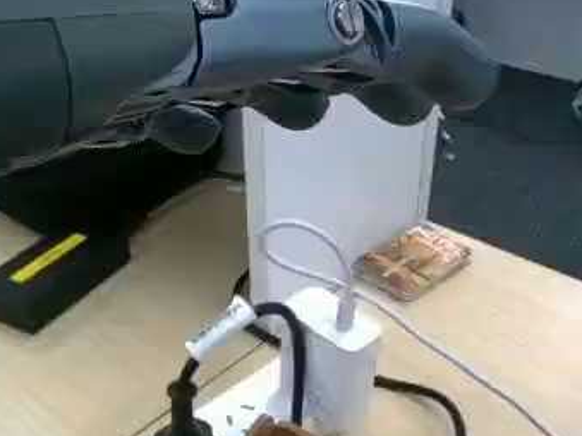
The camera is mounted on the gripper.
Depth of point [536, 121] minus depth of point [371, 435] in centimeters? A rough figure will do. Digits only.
176
